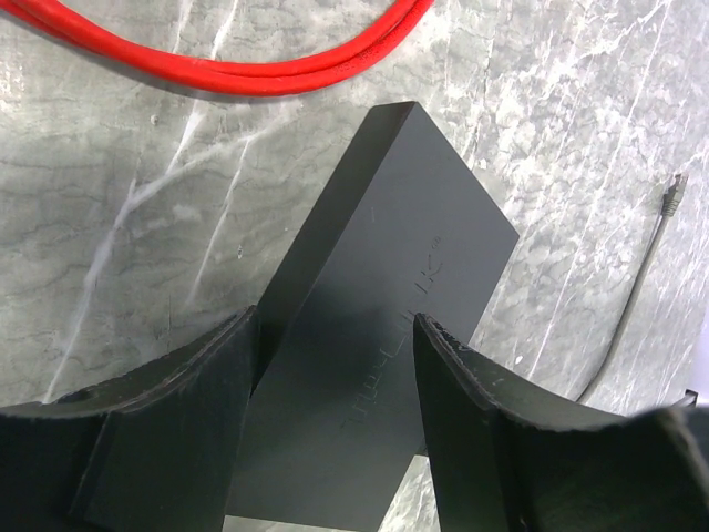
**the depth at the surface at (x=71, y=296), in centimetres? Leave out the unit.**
12.4

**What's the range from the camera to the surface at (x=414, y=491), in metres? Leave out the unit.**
0.252

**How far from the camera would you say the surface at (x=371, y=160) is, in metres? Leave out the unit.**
0.158

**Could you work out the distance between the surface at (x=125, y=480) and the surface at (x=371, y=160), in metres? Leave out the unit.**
0.124

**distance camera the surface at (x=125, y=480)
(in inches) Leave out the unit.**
2.6

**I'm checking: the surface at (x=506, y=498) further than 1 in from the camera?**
Yes.

